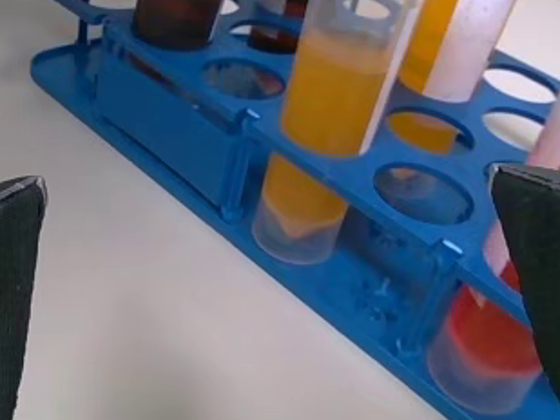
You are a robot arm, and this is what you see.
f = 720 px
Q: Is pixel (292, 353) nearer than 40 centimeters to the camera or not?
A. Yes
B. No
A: A.
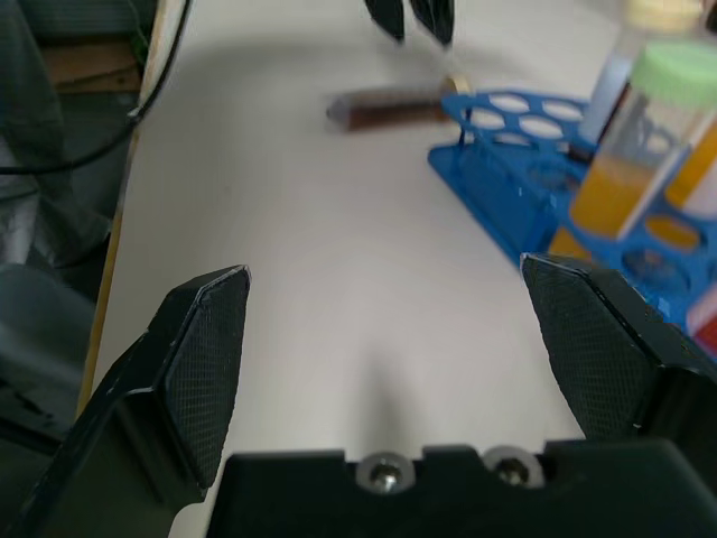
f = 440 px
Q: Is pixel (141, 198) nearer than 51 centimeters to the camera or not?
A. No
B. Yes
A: B.
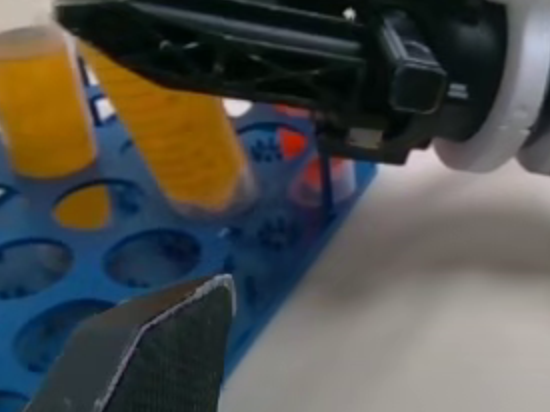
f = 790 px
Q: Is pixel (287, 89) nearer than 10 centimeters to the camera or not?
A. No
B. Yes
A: A.
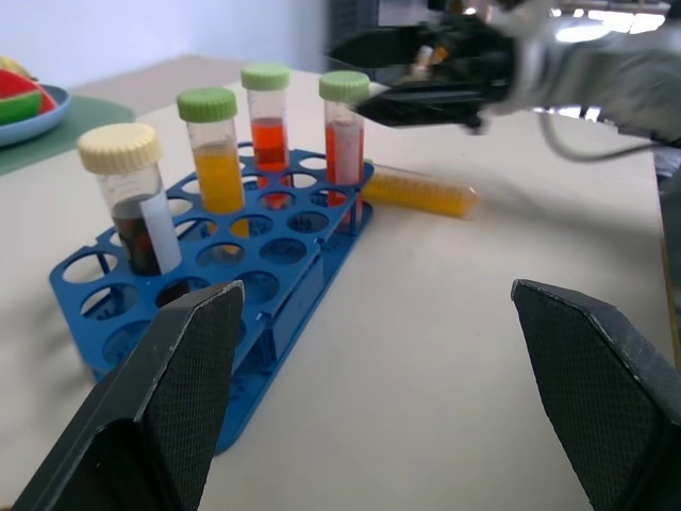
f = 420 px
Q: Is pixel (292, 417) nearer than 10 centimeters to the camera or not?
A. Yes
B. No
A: B.
